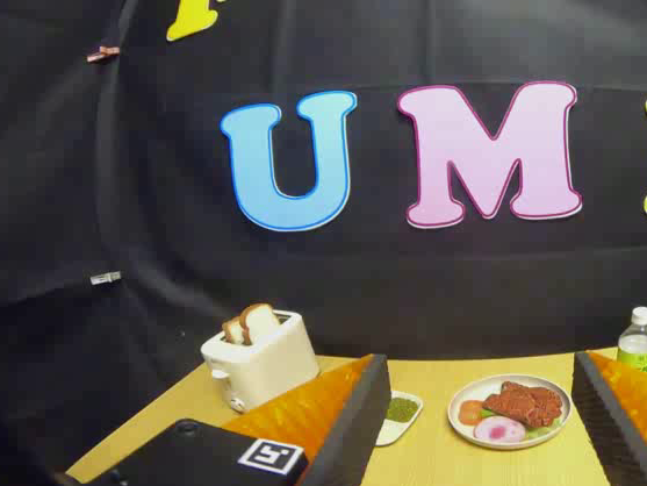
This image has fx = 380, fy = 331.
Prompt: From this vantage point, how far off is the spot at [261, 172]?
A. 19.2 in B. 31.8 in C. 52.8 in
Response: B. 31.8 in

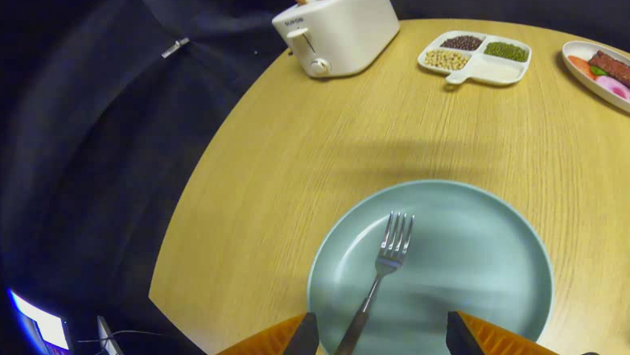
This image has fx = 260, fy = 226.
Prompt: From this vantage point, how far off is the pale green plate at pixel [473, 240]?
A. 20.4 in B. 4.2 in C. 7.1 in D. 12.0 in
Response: C. 7.1 in

